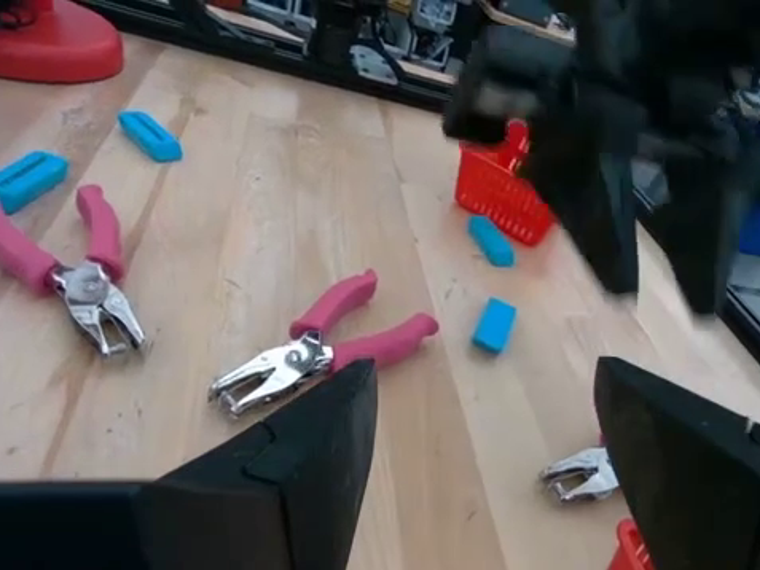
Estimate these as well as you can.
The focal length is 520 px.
Should someone push the blue Ticonderoga eraser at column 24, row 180 rightward, as the camera sees it, to bring it within the gripper's reach?
Yes.
Should a person facing the camera turn right to look at the blue Ticonderoga eraser?
Yes.
